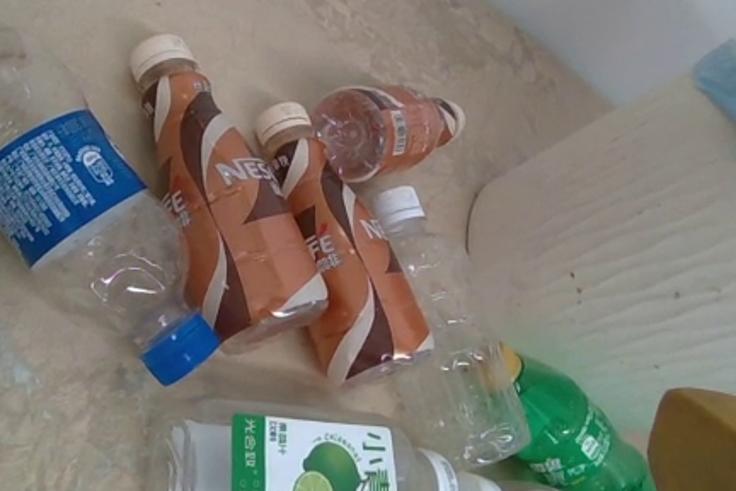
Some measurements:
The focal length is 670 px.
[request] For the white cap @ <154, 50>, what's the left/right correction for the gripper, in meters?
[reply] Left: 0.083 meters
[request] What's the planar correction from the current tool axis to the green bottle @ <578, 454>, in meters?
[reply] Right: 0.163 meters; down: 0.255 meters
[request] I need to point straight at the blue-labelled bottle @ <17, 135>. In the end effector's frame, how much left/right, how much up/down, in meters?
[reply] Left: 0.112 meters; down: 0.022 meters
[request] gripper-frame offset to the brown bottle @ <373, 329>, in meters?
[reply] Right: 0.030 meters; down: 0.136 meters; forward: 0.191 meters
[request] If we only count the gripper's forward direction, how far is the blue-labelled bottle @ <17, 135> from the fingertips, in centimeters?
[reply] 16.3 centimeters
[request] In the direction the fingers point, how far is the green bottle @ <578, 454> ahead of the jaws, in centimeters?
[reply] 22.2 centimeters
